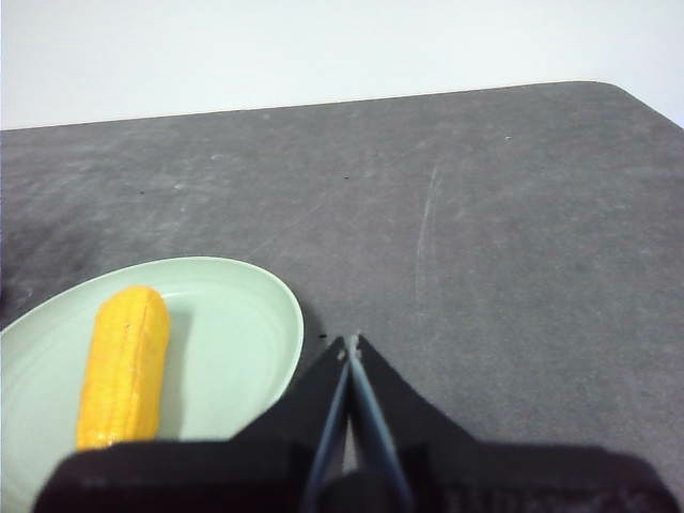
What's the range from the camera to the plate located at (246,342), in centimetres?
30.8 cm
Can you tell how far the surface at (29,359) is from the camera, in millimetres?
307 mm
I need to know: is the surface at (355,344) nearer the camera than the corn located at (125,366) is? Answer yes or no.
yes
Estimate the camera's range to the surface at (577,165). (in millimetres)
489 mm
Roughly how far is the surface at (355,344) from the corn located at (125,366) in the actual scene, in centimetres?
18.1 cm
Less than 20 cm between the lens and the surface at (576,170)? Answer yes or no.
no
